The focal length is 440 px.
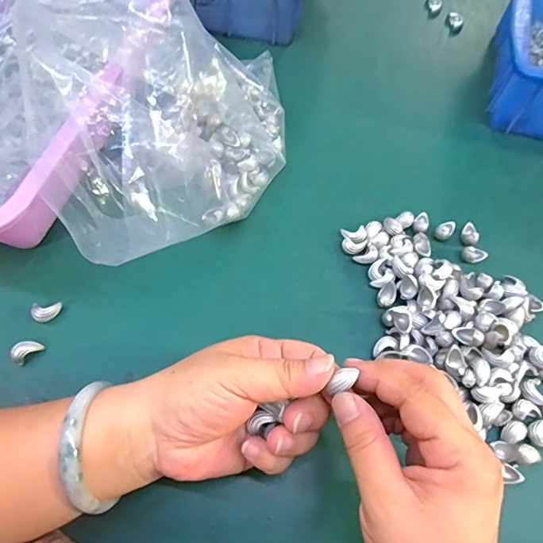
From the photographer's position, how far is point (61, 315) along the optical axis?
32.7 centimetres

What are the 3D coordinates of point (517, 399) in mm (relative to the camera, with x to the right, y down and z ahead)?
(168, 87, 302)

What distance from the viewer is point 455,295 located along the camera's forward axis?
0.329m

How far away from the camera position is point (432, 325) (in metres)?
0.317

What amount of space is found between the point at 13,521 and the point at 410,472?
19.8 cm

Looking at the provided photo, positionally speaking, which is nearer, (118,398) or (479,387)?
(118,398)

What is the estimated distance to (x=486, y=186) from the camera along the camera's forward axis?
0.393 metres

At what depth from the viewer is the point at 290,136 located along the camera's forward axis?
0.403 metres

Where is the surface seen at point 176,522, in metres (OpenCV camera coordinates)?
(-0.058, 0.152, 0.270)

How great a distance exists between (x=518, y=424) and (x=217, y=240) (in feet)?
0.822

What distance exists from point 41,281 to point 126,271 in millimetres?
64

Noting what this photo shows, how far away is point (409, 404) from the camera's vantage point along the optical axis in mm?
211

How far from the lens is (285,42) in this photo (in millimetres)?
451

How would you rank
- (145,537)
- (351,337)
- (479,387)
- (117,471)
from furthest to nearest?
1. (351,337)
2. (479,387)
3. (145,537)
4. (117,471)

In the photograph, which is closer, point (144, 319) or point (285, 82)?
point (144, 319)

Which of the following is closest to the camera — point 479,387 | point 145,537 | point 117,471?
point 117,471

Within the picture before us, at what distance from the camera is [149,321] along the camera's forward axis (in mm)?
328

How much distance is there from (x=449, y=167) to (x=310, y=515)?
308mm

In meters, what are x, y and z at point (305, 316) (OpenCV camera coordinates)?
(0.025, 0.034, 0.334)

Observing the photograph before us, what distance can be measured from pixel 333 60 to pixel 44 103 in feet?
0.912

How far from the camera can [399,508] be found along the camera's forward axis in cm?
19.3

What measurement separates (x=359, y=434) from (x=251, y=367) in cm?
6.2

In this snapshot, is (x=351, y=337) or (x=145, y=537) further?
(x=351, y=337)
